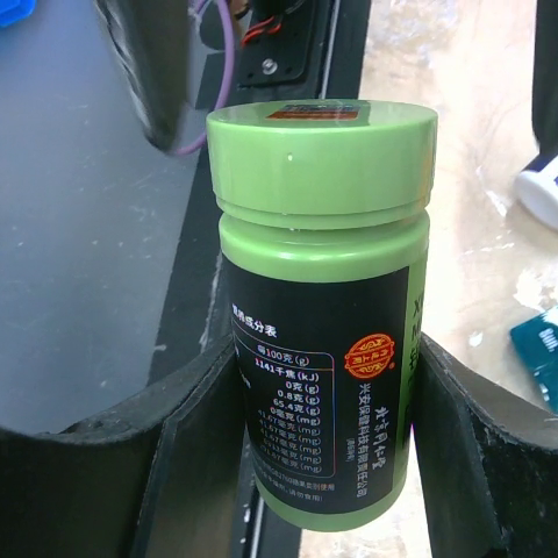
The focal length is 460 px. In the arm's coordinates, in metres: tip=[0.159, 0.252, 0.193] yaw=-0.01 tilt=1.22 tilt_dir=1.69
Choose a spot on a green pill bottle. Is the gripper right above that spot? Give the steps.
Green pill bottle: pixel (321, 183)
Spot straight below the gripper: (330, 341)
Error right in the image ≈ 0.023 m
Error up in the image ≈ 0.014 m
Image right, in the arm's axes = (cos(yaw), sin(yaw)) = (cos(-0.01), sin(-0.01)) = (1.000, -0.010)
Image up, in the arm's axes = (-sin(yaw), cos(yaw)) = (0.010, 1.000)
Move = error right · image right + error up · image up = 0.023 · (1.000, -0.010) + 0.014 · (0.010, 1.000) = (0.023, 0.014) m
New position = tip + move = (0.159, 0.252) + (0.023, 0.014) = (0.182, 0.266) m
Length of the move = √(0.023² + 0.014²) = 0.027 m
Lined up (within 0.02 m)? 0.027 ≥ 0.02, so no
